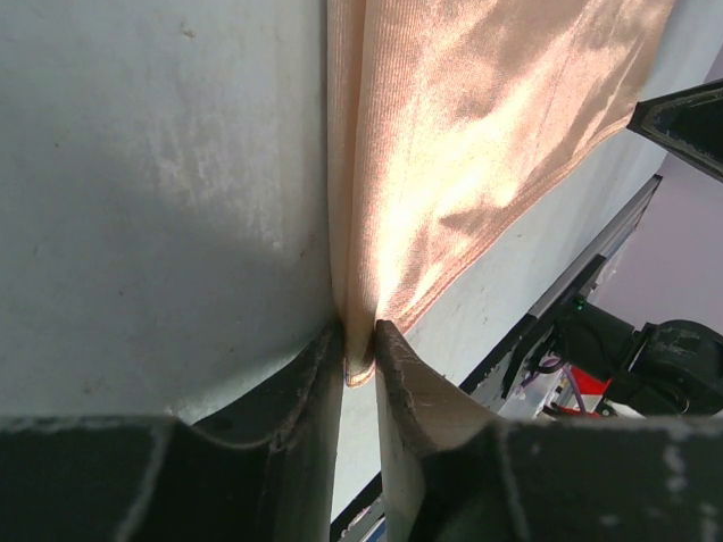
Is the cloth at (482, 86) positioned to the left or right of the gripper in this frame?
right

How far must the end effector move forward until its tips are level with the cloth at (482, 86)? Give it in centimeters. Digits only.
5.0

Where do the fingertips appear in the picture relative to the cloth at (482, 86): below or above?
below

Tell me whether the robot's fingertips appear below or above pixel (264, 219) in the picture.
below

